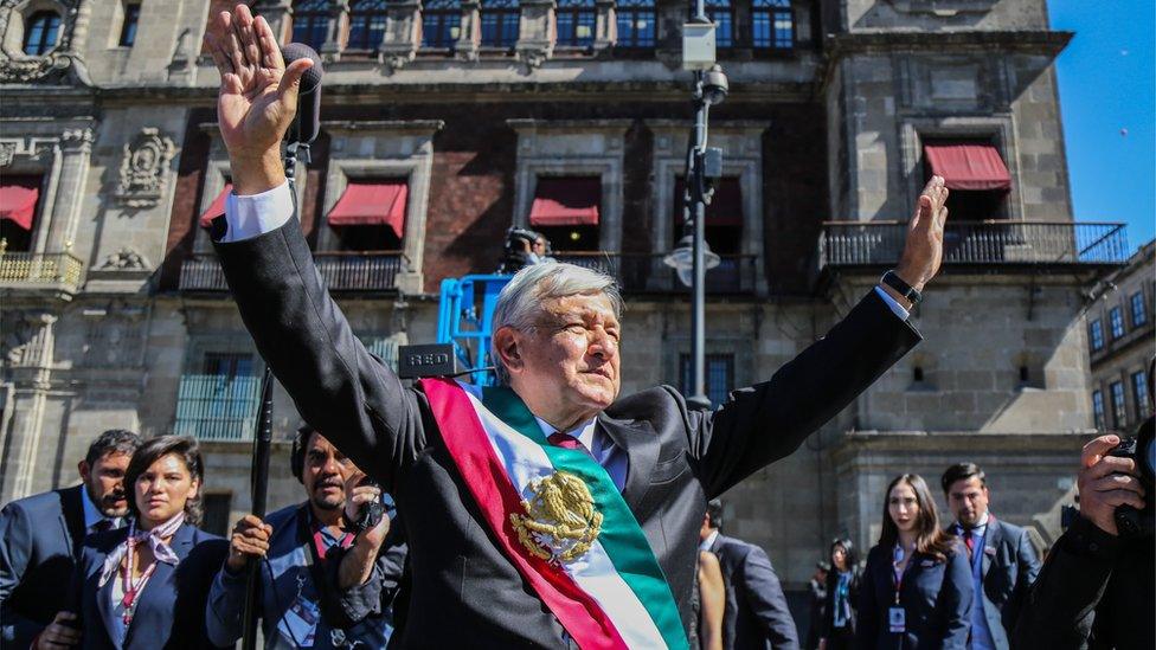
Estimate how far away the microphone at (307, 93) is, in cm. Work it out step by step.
Edge pixels: (301, 43), (306, 144)
True size parallel to the image plane ≈ 31.2 cm
Size in the image = √((306 - 301)² + (144 - 43)²) = 101 px
Focal length ≈ 890 px
Depth = focal length × true size / size in the image = 890 × 31.2 / 101 = 274.9 cm
